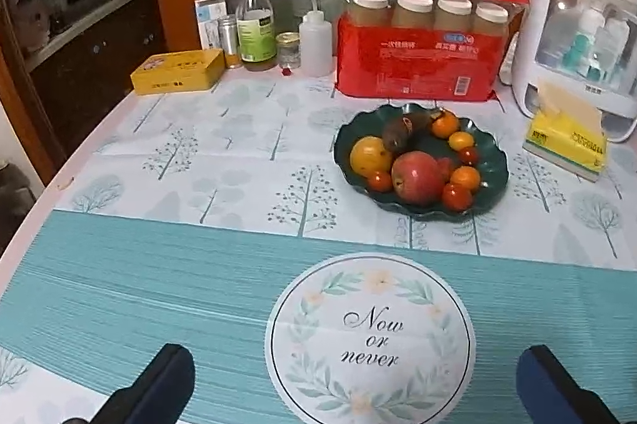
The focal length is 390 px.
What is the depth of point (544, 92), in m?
0.53
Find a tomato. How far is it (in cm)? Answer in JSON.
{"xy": [455, 195], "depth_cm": 43.0}
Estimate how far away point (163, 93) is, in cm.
66.4
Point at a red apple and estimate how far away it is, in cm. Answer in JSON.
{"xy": [417, 175], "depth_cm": 42.4}
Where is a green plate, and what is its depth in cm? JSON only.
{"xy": [494, 170], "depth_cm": 50.1}
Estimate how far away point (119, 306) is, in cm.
36.8
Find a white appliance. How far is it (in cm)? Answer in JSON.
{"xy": [594, 37], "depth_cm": 52.4}
